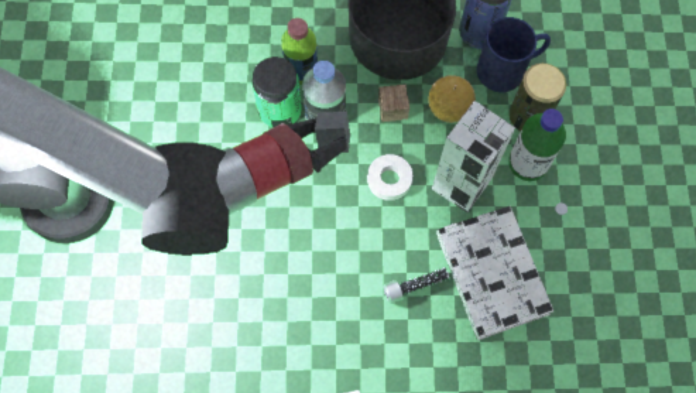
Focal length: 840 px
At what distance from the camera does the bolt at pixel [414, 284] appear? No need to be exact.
1.2 metres.
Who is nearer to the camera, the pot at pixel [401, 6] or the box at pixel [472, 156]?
The box.
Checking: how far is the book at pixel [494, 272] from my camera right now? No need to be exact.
1.2 metres.
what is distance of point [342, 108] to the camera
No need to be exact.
1.3 metres.
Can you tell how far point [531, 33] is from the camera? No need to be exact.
1.3 metres.
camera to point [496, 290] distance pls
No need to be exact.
1.2 metres.
